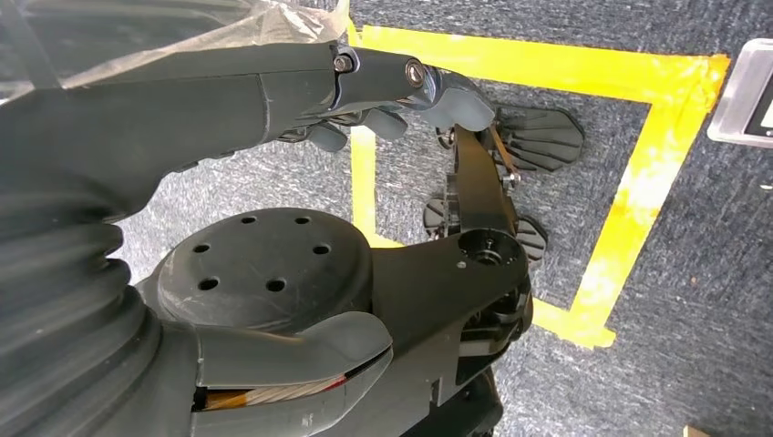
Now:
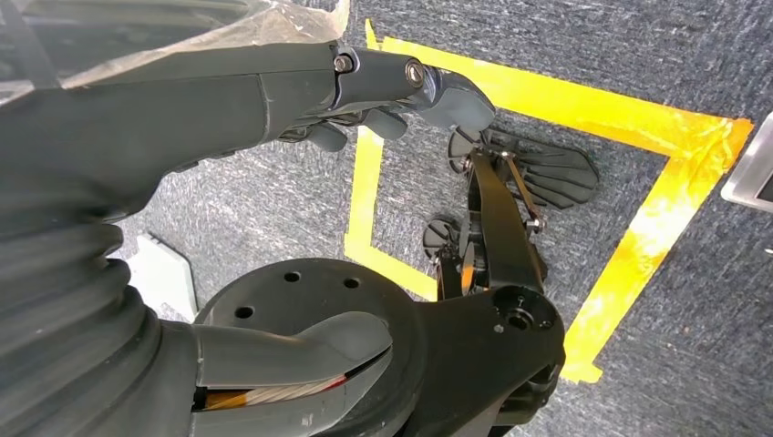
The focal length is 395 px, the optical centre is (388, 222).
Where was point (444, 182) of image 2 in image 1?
[437, 161]
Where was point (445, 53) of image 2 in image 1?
[421, 33]
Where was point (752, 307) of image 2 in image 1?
[756, 248]
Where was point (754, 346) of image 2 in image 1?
[764, 288]
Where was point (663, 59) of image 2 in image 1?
[631, 6]
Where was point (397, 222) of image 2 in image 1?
[398, 207]
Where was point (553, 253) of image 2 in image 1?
[551, 218]
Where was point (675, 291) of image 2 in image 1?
[676, 242]
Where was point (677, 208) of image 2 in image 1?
[666, 156]
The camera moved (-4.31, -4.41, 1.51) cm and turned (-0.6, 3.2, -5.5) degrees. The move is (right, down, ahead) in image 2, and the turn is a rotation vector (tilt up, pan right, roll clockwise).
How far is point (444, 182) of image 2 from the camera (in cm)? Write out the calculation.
Same point in image 1: (437, 161)
Lens distortion: small
Corrected for the turn = (437, 161) rotated by (0.6, -3.2, 5.5) degrees = (421, 161)
Shift in x = 421 - 444 = -23 px
Pixels from centre = 421 - 388 = 33 px
Depth = (focal length · move right - pixels from centre · move ahead) / shift = (395 · (-4.31) - 33 · 1.51) / (-23) = (-1702.45 - 49.83) / (-23) = -1752.28 / (-23) = 76.2 cm
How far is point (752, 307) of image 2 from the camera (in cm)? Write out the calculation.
Same point in image 1: (756, 248)
Lens distortion: small
Corrected for the turn = (756, 248) rotated by (0.6, -3.2, 5.5) degrees = (713, 275)
Shift in x = 713 - 752 = -39 px
Pixels from centre = 713 - 388 = 325 px
Depth = (focal length · move right - pixels from centre · move ahead) / shift = (395 · (-4.31) - 325 · 1.51) / (-39) = (-1702.45 - 490.75) / (-39) = -2193.2 / (-39) = 56.2 cm
